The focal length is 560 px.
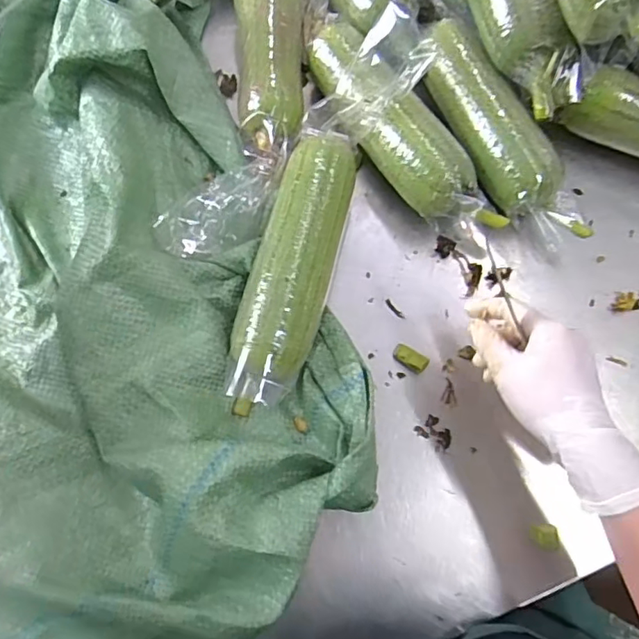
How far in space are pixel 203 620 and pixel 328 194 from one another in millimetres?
332

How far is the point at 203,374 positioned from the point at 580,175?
38.6cm

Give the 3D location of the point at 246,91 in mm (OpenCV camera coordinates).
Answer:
(-64, -200, 487)

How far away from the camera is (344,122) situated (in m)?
0.479

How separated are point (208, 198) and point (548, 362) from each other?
0.296 metres

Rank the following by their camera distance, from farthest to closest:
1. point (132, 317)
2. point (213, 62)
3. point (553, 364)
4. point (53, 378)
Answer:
point (213, 62) > point (53, 378) > point (132, 317) > point (553, 364)

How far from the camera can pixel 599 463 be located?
0.329 metres

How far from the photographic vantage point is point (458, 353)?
0.481 m

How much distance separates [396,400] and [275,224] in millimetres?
181

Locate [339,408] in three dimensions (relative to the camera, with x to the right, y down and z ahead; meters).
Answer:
(0.016, 0.072, 0.447)

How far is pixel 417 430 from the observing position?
471 mm

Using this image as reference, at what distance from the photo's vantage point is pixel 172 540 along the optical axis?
384 millimetres

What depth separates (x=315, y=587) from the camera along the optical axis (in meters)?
0.448

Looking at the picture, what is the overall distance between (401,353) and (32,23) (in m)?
0.461

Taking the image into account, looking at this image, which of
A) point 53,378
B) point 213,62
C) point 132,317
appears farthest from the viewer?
point 213,62

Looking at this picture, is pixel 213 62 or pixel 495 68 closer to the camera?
pixel 495 68

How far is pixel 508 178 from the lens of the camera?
18.07 inches

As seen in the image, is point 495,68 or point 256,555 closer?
point 256,555

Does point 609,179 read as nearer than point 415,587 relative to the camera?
No

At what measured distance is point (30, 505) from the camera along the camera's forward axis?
1.367 feet

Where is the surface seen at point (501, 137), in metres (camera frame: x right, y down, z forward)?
(0.150, -0.150, 0.457)

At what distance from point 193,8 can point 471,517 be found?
1.758 feet

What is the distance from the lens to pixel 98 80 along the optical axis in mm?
478
